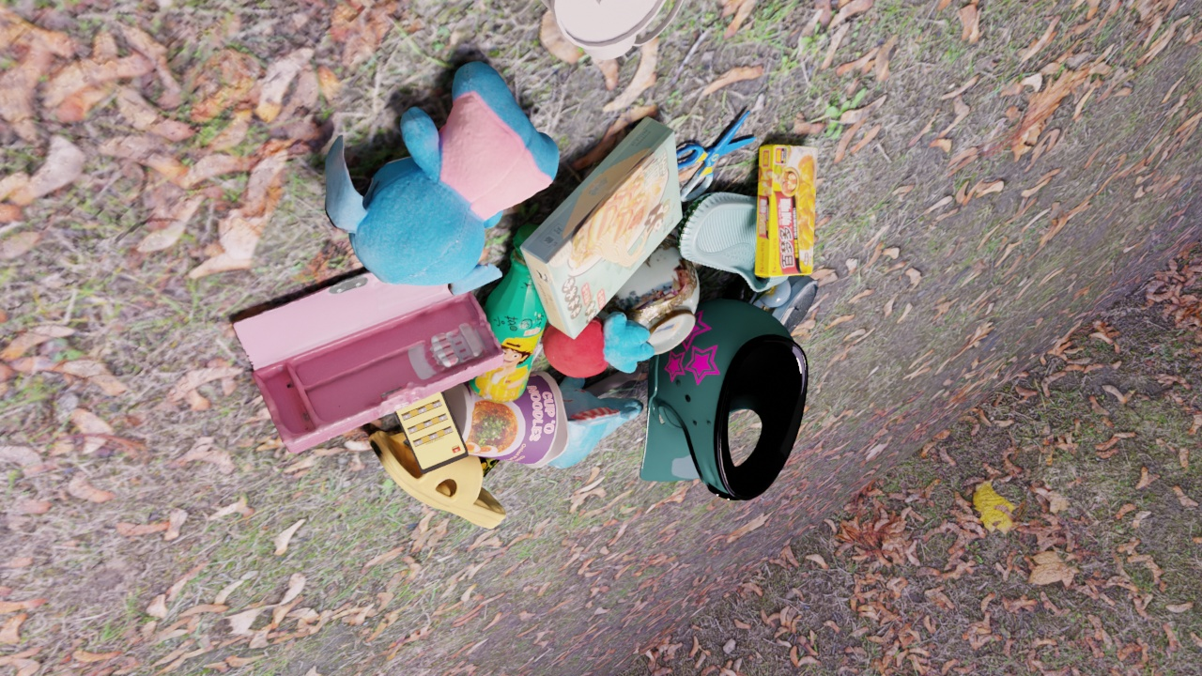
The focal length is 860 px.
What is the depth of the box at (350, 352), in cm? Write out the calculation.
Edges: (259, 391), (475, 297)
True span across the line of sight ≈ 22.5 cm
Apparent span = √((475 - 259)² + (391 - 297)²) = 236 px
Depth = focal length × true span / apparent span = 860 × 22.5 / 236 = 82.0 cm
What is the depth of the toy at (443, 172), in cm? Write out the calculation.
Edges: (354, 253), (553, 140)
True span across the line of sight ≈ 19.5 cm
Apparent span = √((553 - 354)² + (253 - 140)²) = 229 px
Depth = focal length × true span / apparent span = 860 × 19.5 / 229 = 73.2 cm
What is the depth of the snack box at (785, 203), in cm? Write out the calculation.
Edges: (788, 145), (784, 275)
True span across the line of sight ≈ 15.5 cm
Apparent span = √((788 - 784)² + (275 - 145)²) = 130 px
Depth = focal length × true span / apparent span = 860 × 15.5 / 130 = 102.5 cm
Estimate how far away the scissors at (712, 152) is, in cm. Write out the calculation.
Edges: (746, 109), (682, 202)
True span across the line of sight ≈ 12.5 cm
Apparent span = √((746 - 682)² + (202 - 109)²) = 113 px
Depth = focal length × true span / apparent span = 860 × 12.5 / 113 = 95.1 cm
